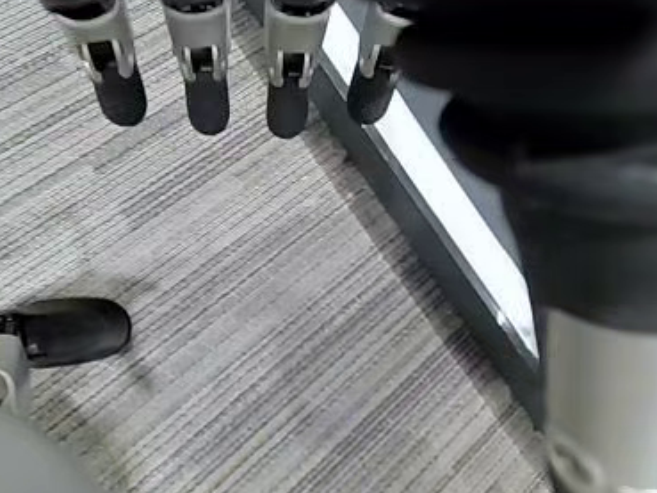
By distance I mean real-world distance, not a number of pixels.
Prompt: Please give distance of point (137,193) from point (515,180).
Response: It's about 603 millimeters.

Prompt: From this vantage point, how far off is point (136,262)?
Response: Approximately 597 millimeters.

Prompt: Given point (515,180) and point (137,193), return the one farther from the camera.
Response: My answer is point (137,193).

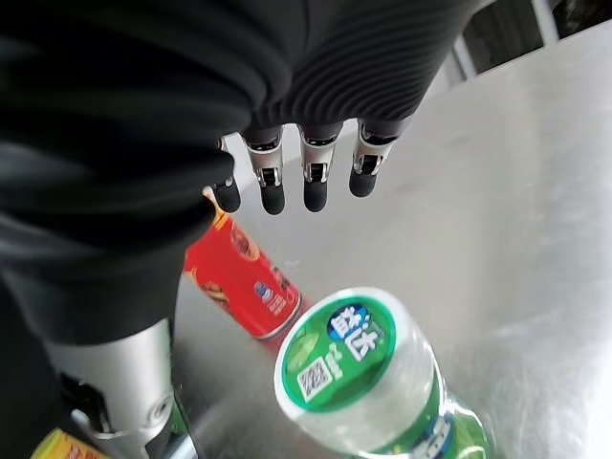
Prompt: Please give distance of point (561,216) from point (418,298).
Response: It's about 121 millimeters.

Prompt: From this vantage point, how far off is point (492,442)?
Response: Approximately 149 millimeters.

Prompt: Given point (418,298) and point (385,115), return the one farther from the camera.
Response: My answer is point (418,298).

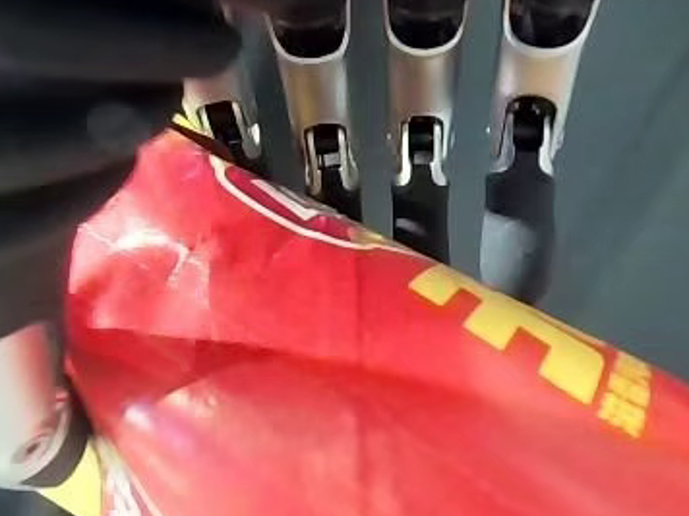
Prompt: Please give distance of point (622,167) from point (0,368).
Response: It's about 475 millimeters.

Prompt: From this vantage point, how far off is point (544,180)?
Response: Approximately 131 millimeters.

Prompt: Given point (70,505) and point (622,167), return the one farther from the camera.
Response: My answer is point (622,167).

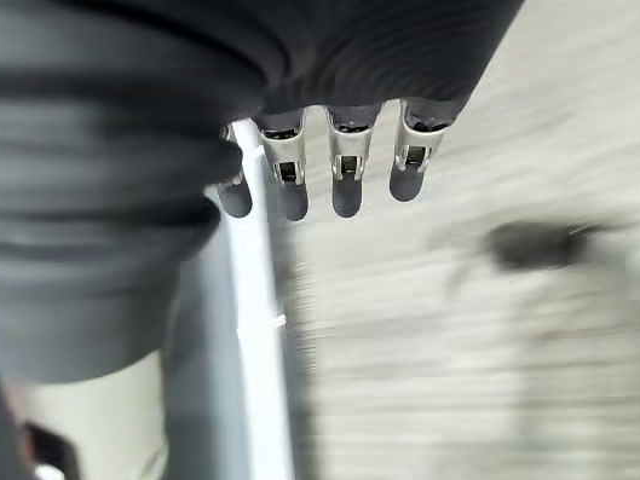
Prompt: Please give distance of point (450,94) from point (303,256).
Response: It's about 637 millimeters.

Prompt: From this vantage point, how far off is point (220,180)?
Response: Approximately 71 millimeters.

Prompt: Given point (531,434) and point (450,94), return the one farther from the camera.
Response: My answer is point (531,434).

